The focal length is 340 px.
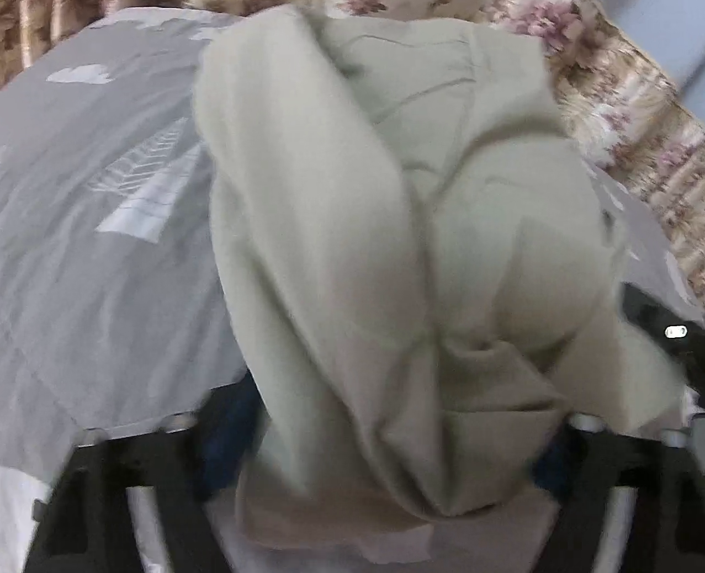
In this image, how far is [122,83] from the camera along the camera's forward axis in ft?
0.583

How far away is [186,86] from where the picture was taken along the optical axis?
0.197m

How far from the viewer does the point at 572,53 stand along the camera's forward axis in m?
0.372

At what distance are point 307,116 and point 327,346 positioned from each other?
0.071m

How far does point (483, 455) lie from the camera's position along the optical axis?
8.5 cm

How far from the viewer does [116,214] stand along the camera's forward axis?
0.131 m

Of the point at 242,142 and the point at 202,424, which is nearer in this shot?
the point at 202,424

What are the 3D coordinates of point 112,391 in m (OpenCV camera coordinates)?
(-0.087, 0.039, 0.096)

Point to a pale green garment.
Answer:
(379, 246)

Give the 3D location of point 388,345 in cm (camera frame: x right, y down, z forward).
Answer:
(0.9, 1.5, 8.7)

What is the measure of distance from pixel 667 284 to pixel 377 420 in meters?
0.524

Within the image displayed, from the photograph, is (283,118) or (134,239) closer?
(283,118)

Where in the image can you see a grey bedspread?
[48,224]

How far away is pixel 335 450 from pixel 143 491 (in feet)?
0.178

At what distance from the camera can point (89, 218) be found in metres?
0.124

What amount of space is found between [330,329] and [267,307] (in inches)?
0.90

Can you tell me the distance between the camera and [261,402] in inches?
3.87

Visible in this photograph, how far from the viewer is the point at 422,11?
1.119ft

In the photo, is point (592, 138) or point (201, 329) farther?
point (592, 138)
